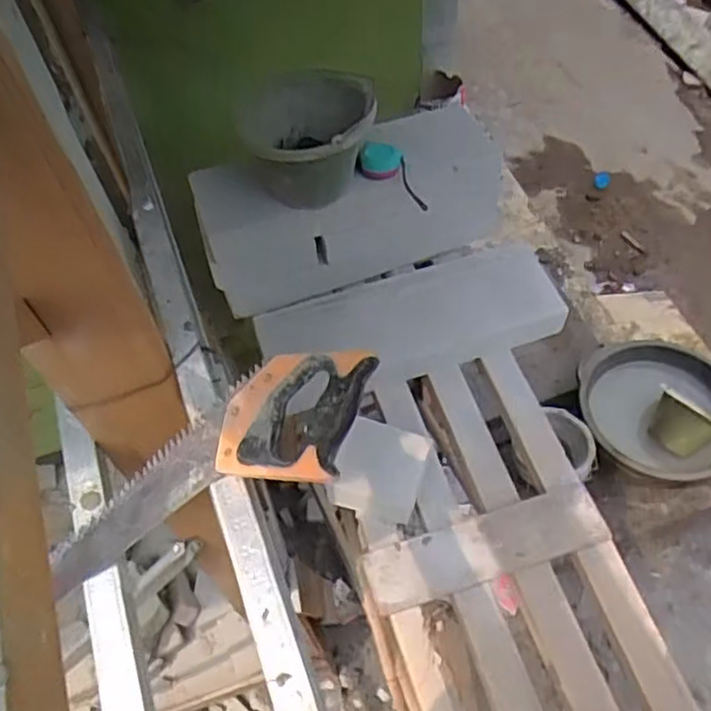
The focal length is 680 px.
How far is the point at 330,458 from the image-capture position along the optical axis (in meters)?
0.564

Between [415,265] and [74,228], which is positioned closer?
[74,228]

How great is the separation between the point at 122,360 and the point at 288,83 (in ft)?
2.343

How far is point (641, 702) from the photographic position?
3.411 ft

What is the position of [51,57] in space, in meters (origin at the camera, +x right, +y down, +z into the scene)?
(-0.297, -0.291, 0.666)

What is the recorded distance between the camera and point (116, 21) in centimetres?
121.3

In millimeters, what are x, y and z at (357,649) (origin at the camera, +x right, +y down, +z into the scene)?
(7, 937, 2174)

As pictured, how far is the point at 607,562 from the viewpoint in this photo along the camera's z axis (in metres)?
1.157

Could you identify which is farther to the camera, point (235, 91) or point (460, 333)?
point (460, 333)

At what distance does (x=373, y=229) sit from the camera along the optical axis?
1340 mm

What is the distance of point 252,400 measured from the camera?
606 millimetres

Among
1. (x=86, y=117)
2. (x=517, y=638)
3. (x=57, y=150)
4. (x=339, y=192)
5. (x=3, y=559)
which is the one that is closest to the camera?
(x=3, y=559)

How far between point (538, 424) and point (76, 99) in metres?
0.980

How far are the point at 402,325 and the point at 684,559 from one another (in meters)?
1.757

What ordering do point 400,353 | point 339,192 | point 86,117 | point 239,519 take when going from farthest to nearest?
point 400,353 → point 339,192 → point 86,117 → point 239,519

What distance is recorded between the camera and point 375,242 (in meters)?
1.373

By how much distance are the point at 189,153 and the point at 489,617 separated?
3.522ft

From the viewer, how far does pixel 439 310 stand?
138.6cm

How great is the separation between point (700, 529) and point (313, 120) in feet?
6.902

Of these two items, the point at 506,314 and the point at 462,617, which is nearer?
the point at 462,617

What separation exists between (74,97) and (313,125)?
1.806 ft

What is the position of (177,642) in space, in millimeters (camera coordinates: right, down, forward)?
(-561, 906, 2154)

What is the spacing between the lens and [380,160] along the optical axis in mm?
1284
